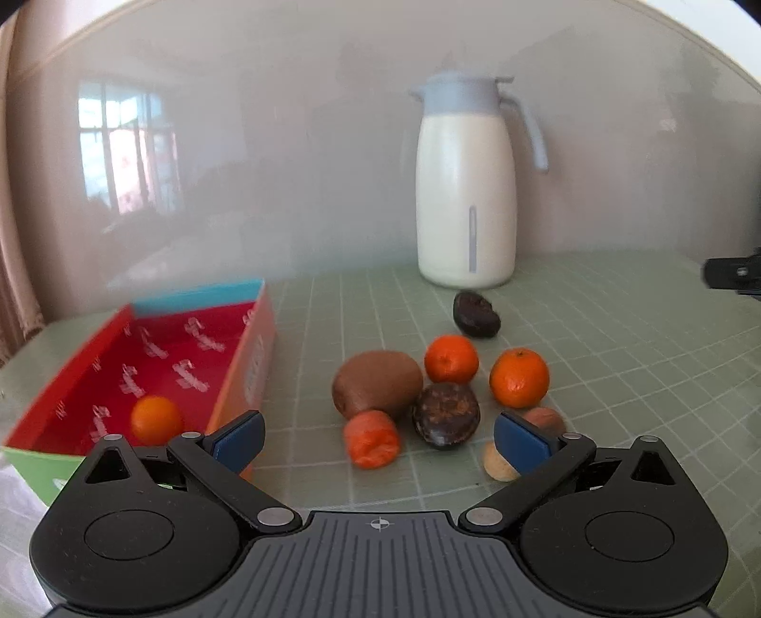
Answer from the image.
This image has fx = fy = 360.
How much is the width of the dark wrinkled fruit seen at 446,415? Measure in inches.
1.6 inches

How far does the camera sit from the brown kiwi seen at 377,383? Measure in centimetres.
21.7 centimetres

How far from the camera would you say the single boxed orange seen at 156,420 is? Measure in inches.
7.7 inches

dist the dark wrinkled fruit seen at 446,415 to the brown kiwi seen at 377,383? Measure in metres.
0.046 metres

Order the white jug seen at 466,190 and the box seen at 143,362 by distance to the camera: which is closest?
the box

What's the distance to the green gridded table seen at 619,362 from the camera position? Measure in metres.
0.266 metres

